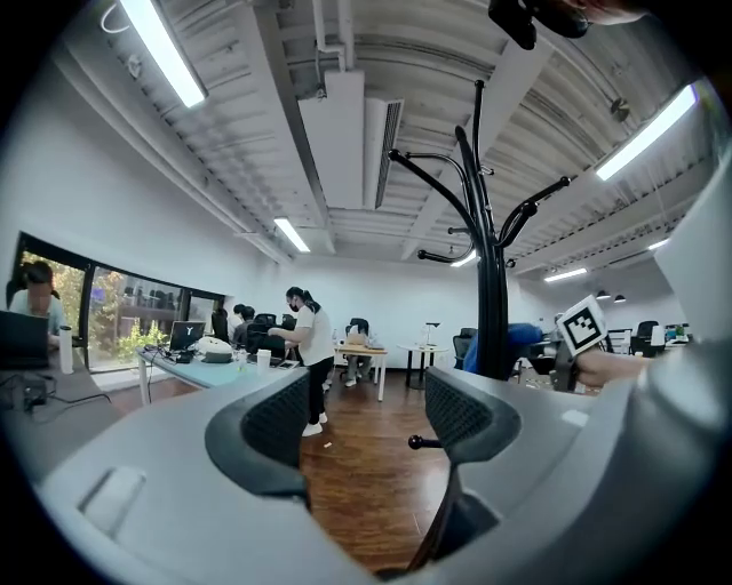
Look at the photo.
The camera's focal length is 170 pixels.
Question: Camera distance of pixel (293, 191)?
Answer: Looks like 230.3 centimetres.

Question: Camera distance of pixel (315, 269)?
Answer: Looks like 396.3 centimetres.

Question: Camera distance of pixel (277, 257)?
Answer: Looks like 361.0 centimetres.

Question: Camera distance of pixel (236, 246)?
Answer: Looks like 294.2 centimetres.

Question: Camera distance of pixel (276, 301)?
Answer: Looks like 378.1 centimetres.

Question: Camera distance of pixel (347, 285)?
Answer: Looks like 387.9 centimetres.

